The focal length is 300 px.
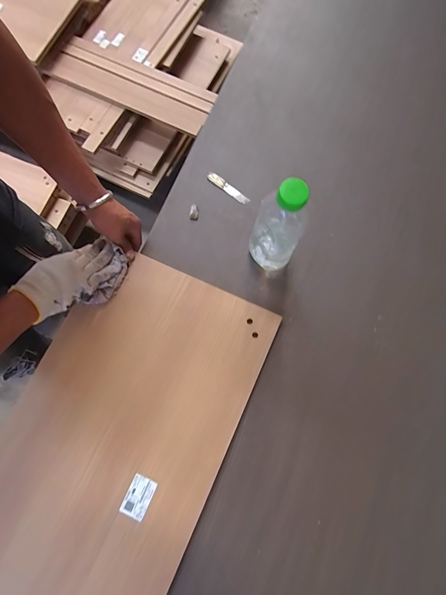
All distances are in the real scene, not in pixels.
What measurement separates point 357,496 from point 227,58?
1.514 metres

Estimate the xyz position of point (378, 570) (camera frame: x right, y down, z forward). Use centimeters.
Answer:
(28.2, 49.4, 53.7)

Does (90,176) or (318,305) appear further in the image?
(318,305)

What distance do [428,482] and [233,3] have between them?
6.578 feet

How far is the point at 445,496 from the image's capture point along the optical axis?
22.05 inches

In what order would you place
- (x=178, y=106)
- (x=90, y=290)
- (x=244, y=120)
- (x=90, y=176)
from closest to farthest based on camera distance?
(x=90, y=176), (x=90, y=290), (x=244, y=120), (x=178, y=106)

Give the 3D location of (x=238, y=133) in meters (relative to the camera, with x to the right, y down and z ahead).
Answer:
(0.036, -0.367, 0.662)

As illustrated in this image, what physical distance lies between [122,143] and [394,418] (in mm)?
1190

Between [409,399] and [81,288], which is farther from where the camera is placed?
[409,399]

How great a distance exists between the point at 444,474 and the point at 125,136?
131.6 cm

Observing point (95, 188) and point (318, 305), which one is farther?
point (318, 305)

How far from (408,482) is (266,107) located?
2.728 feet

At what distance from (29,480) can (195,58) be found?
1468 millimetres

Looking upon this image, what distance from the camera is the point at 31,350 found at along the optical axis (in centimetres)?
81.4

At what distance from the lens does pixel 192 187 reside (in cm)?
61.1

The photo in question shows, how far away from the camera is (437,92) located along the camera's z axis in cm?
70.2

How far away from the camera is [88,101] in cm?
104.7

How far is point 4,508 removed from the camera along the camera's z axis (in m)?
0.487

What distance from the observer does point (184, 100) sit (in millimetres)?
1023

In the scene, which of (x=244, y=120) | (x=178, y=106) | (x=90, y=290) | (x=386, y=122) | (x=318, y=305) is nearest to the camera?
(x=90, y=290)

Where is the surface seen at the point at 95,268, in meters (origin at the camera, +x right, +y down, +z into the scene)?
(-0.232, -0.052, 0.537)

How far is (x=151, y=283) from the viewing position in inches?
22.22

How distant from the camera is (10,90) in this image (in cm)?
38.4
